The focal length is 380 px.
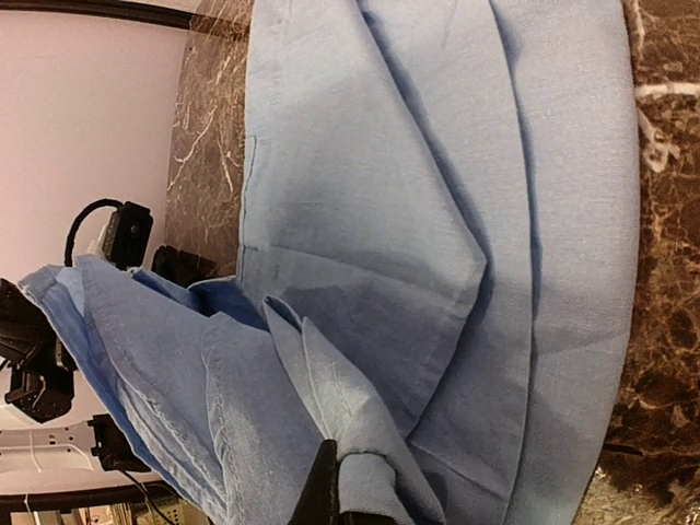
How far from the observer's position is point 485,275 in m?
0.116

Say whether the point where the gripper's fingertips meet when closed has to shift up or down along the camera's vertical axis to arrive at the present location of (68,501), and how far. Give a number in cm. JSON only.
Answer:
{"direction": "down", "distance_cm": 45.4}

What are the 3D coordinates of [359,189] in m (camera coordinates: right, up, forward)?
(0.008, 0.032, 0.161)

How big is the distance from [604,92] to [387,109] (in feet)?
0.279

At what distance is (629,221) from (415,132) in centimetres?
8.3

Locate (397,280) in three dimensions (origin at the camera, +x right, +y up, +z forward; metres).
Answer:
(0.022, -0.007, 0.144)

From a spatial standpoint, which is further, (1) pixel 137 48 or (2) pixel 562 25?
(1) pixel 137 48

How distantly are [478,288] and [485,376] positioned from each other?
0.030 metres

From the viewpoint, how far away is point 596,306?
9.0 cm

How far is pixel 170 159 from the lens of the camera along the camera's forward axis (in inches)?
23.79

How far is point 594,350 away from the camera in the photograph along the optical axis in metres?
0.090

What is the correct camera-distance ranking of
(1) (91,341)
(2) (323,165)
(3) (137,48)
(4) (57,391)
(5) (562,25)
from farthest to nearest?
(3) (137,48)
(4) (57,391)
(2) (323,165)
(1) (91,341)
(5) (562,25)

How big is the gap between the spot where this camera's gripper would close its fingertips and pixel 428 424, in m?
0.049

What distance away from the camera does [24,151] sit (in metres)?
0.489

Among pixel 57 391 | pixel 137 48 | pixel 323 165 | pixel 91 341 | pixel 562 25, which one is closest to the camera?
pixel 562 25

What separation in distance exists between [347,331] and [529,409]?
8.4cm

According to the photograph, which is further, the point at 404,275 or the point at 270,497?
the point at 404,275

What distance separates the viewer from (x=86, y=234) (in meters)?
0.577

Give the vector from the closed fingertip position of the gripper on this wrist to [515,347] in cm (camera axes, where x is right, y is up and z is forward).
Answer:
(5.5, 2.5, 1.4)

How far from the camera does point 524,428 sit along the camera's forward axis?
3.96 inches

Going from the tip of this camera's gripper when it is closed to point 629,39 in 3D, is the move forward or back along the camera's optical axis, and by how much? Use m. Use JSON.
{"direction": "back", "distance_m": 0.018}

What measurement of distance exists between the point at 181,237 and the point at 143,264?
0.181 meters

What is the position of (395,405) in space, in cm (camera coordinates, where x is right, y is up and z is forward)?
(2.1, -5.4, 13.6)

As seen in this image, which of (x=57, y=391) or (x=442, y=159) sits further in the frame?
(x=57, y=391)

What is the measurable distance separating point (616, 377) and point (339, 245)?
0.127 metres

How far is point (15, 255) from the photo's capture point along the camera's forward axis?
0.494m

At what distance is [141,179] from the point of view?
0.623 meters
